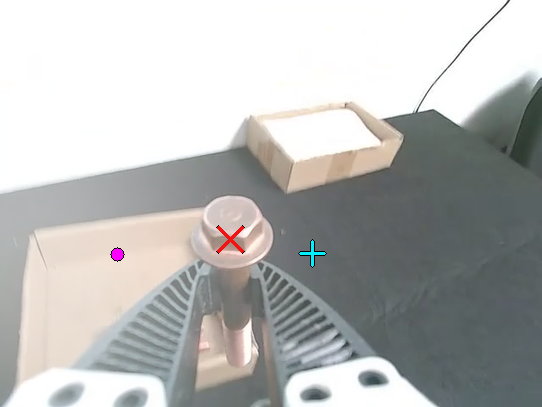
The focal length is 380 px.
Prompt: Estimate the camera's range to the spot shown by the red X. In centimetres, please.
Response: 10.0 centimetres

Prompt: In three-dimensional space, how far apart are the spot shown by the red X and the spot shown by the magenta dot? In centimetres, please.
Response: 27.1 centimetres

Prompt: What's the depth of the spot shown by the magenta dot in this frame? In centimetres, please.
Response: 34.0 centimetres

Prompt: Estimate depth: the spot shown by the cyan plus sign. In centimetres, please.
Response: 40.0 centimetres

